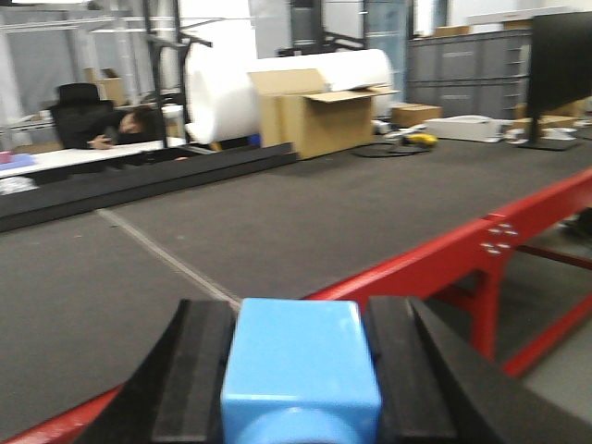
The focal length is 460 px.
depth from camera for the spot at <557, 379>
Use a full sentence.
The spot at <557, 379> lies at roughly 2206 millimetres from the camera.
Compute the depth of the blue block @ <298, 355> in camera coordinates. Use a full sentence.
From the lens, the blue block @ <298, 355> is about 94 millimetres away.
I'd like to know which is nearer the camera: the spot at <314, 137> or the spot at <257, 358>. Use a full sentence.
Between the spot at <314, 137> and the spot at <257, 358>, the one more in the foreground is the spot at <257, 358>.
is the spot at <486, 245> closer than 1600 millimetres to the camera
yes
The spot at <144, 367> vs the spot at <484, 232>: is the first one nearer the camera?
yes
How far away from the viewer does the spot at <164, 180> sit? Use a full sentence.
The spot at <164, 180> sits 1464 millimetres from the camera.
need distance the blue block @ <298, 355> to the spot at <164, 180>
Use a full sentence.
The estimated distance from the spot at <164, 180> to the blue block @ <298, 355> is 1438 millimetres.
